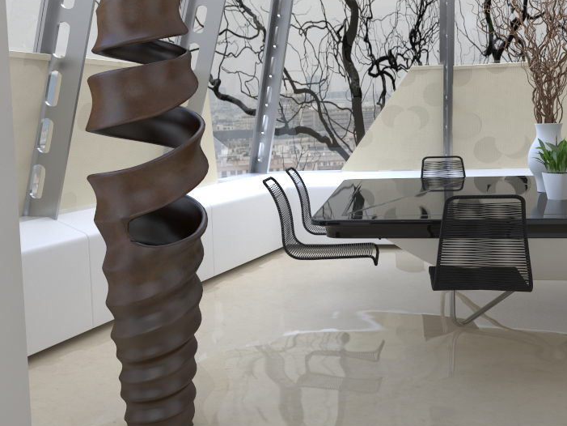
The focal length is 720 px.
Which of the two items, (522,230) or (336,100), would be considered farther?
(336,100)

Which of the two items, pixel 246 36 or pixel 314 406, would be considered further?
pixel 246 36

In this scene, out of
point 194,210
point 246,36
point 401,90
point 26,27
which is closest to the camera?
point 194,210

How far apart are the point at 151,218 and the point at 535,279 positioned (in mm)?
2295

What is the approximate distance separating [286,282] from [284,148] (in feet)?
7.19

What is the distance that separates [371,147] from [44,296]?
4216mm

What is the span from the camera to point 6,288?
7.79 ft

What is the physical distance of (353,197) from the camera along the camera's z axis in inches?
186

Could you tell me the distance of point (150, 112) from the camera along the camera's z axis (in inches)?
104

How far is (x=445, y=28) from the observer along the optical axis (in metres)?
6.81

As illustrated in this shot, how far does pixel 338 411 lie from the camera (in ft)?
10.5

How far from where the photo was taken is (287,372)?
12.1 feet

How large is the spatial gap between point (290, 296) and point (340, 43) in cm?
290

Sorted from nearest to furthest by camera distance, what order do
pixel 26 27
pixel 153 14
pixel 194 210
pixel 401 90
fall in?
1. pixel 153 14
2. pixel 194 210
3. pixel 26 27
4. pixel 401 90

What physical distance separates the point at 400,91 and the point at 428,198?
277 cm

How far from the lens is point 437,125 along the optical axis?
23.5 ft

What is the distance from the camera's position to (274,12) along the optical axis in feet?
22.7

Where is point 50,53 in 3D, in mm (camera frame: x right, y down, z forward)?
(-1408, -961, 4215)

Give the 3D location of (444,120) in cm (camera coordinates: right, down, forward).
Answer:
(158, -92, 717)

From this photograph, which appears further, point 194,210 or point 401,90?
point 401,90

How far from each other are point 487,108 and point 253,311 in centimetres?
347

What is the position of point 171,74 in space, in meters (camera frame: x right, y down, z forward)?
(-0.43, -0.53, 2.71)

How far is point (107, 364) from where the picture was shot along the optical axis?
386cm
